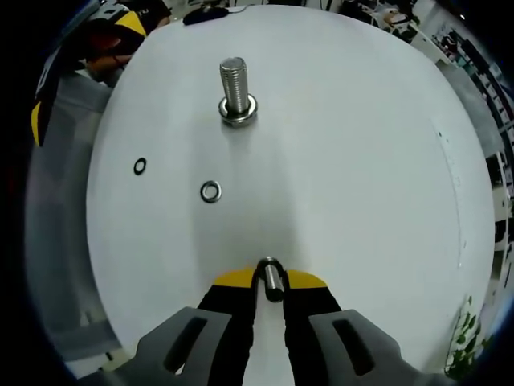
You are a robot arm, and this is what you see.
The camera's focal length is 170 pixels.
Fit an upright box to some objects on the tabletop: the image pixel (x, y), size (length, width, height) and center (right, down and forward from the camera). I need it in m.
large metal bolt: [238, 108]; [0.033, 0.027, 0.065]; [-0.018, -0.076, 0.123] m

